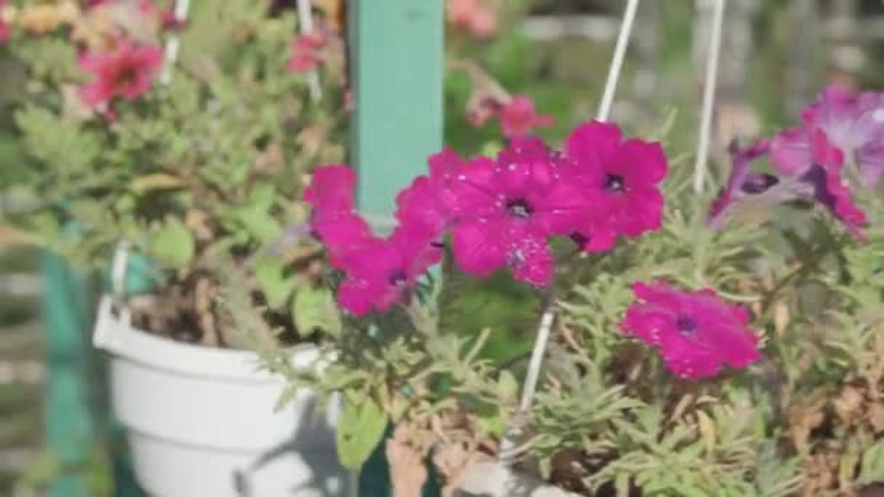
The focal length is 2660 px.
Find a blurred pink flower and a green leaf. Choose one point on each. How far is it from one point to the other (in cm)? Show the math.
Blurred pink flower: pixel (691, 329), depth ≈ 119.7 cm
Green leaf: pixel (359, 432), depth ≈ 127.9 cm
Offset across the image ≈ 16.1 cm
Depth offset = 127.9 - 119.7 = 8.2 cm
Straight-line distance = sqrt(offset across the image^2 + depth offset^2) = sqrt(16.1^2 + 8.2^2) = 18.1 cm
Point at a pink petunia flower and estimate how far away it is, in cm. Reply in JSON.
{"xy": [512, 211], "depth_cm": 121.2}
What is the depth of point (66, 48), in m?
1.814
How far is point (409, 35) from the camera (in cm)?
133.8
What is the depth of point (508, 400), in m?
1.257
